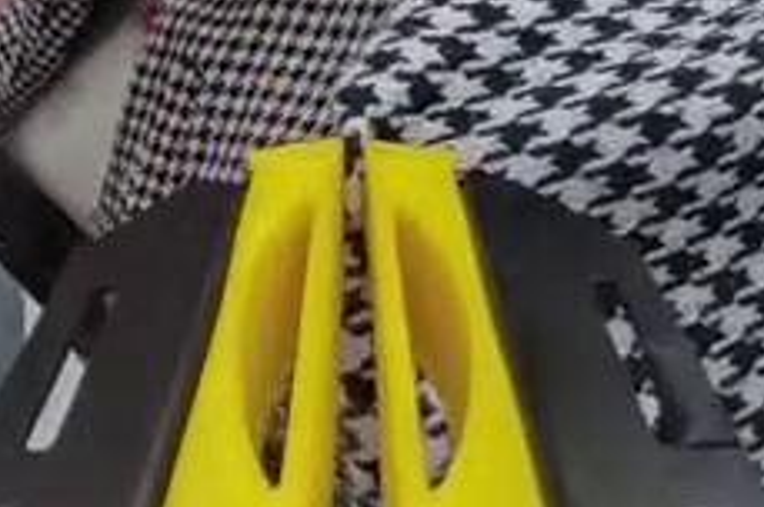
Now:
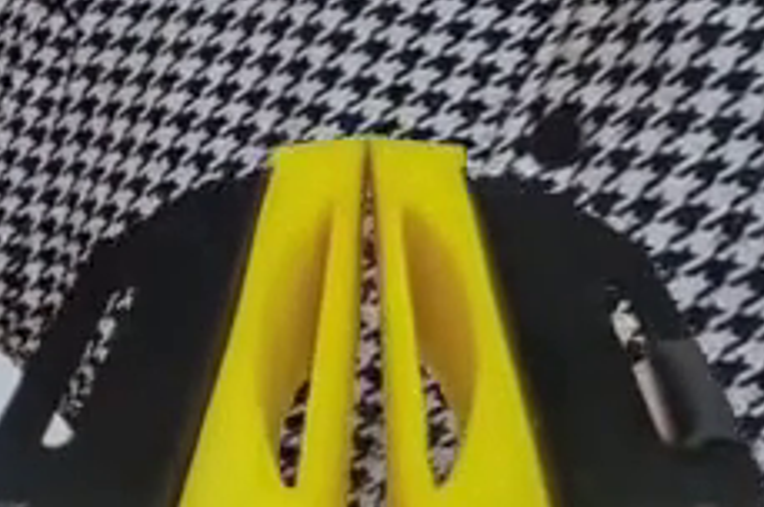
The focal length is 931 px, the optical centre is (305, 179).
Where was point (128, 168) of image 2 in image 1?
hidden
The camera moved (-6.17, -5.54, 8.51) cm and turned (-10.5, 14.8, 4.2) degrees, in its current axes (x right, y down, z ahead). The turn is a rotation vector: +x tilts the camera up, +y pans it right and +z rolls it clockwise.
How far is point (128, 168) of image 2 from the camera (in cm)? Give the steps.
In image 1: hidden, so can't triangulate
Depth by eye ≈ 31.4 cm
